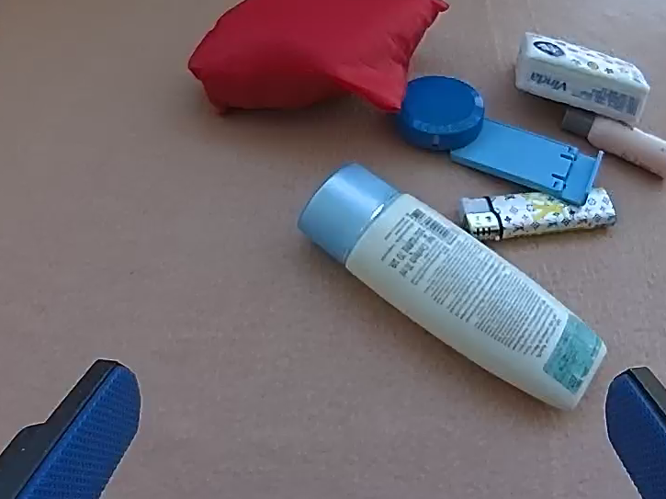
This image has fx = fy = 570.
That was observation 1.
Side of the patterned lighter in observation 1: right.
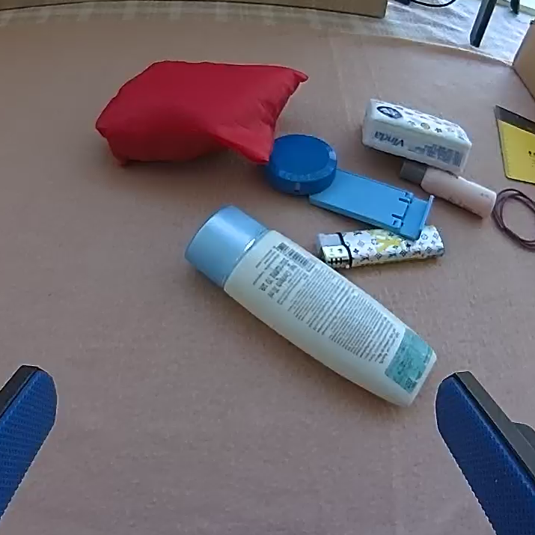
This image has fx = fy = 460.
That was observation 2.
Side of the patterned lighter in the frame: right.
